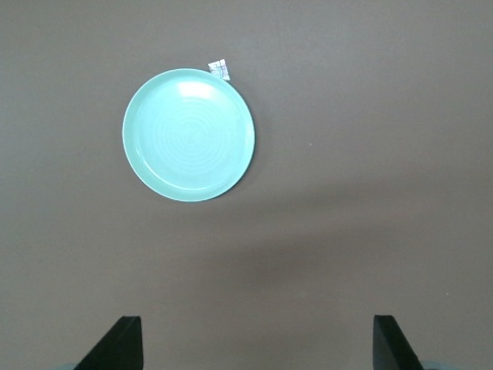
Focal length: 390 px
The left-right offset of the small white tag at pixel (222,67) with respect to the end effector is eight centimetres to the left.
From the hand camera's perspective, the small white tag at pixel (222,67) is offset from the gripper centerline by eighteen centimetres up.
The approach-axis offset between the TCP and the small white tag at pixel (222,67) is forty centimetres.
